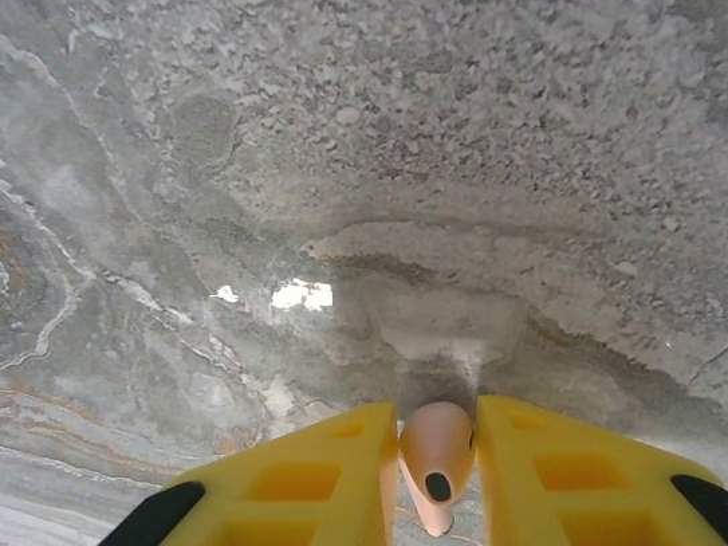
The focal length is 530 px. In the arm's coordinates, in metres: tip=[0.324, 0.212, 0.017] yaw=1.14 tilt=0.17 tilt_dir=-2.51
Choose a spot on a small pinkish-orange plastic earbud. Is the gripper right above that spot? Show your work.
Small pinkish-orange plastic earbud: at (436, 439)
Going straight down, the gripper lands at: (436, 422)
Error right in the picture: about 0.001 m
Error up in the picture: about 0.000 m
Picture right, in the arm's axes = (cos(yaw), sin(yaw)) = (cos(1.14), sin(1.14)) = (0.418, 0.909)
Picture up, in the arm's axes = (-sin(yaw), cos(yaw)) = (-0.909, 0.418)
Move = error right * picture right + error up * picture up = 0.001 * (0.418, 0.909) + 0.000 * (-0.909, 0.418) = (0.000, 0.001) m
Goal = tip + move = (0.324, 0.212) + (0.000, 0.001) = (0.324, 0.213) m
Distance to move = sqrt(0.000^2 + 0.001^2) = 0.001 m
Lined up (within 0.02 m)? 0.001 < 0.02, so yes
